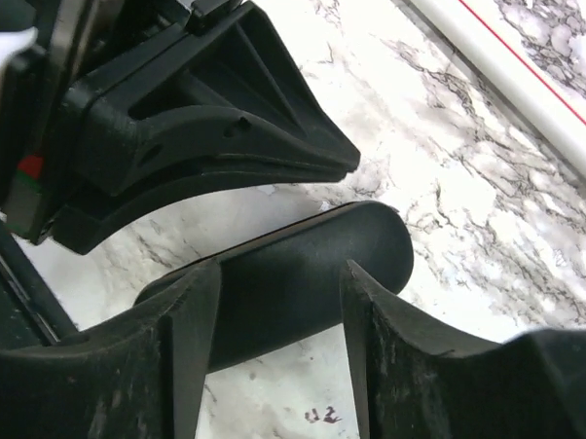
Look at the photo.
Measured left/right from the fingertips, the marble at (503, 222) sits 6 in to the right.
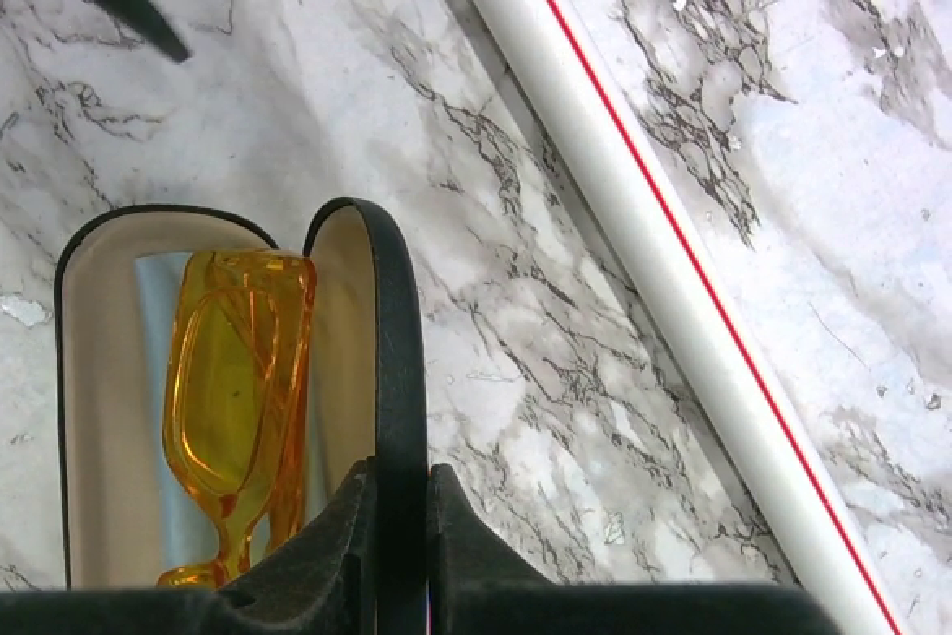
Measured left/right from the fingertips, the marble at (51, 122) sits 4 in to the left.
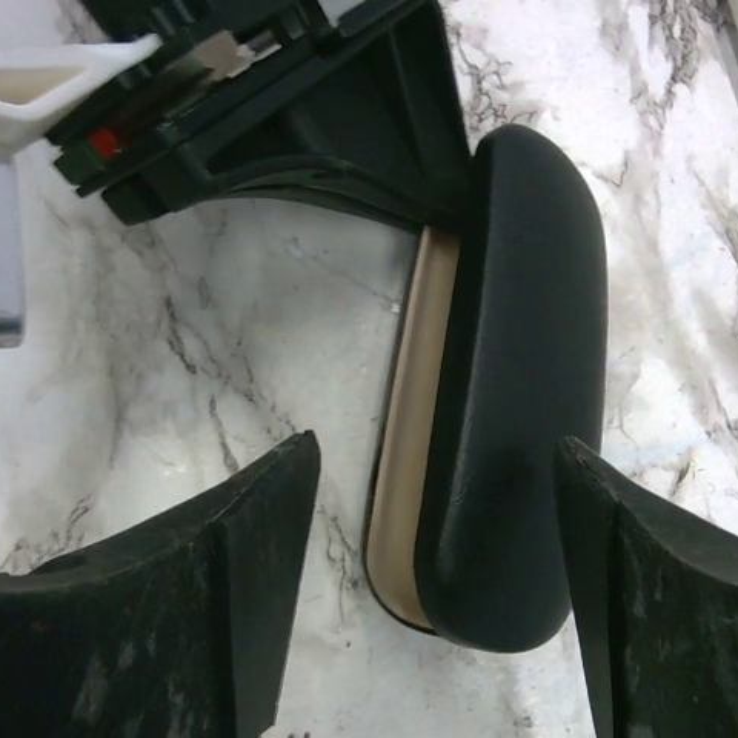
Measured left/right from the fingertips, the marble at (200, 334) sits 3 in to the left.
